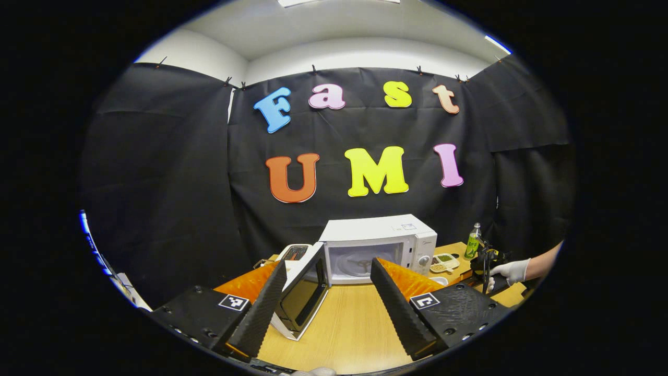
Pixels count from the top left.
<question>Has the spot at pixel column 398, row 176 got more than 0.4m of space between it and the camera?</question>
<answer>Yep.</answer>
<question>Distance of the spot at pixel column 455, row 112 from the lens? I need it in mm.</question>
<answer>Approx. 770mm.</answer>
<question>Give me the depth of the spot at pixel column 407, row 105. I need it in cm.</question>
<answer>Approx. 85.2cm.</answer>
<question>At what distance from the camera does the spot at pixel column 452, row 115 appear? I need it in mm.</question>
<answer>Approx. 783mm.</answer>
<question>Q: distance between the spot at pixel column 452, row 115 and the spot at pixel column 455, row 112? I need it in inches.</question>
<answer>Approx. 2.0in.</answer>
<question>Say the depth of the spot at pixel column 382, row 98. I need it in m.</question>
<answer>Approx. 0.865m.</answer>
